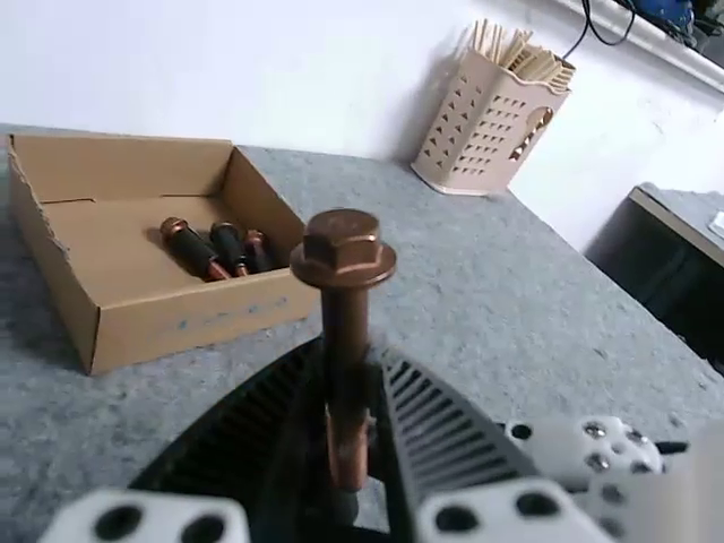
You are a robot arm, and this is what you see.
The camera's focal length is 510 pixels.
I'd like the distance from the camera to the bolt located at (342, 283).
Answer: Approximately 3.9in.
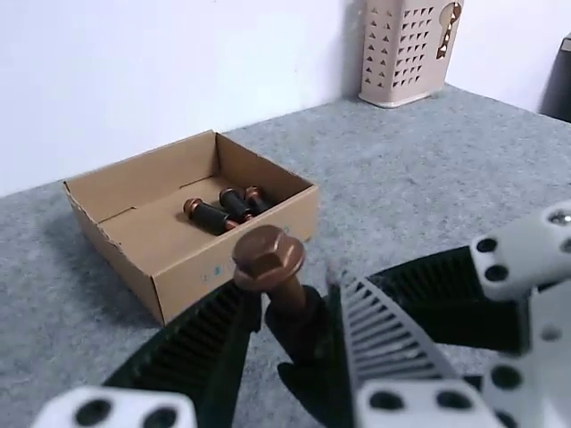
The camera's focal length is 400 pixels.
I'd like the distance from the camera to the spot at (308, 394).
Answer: Approximately 4.4in.
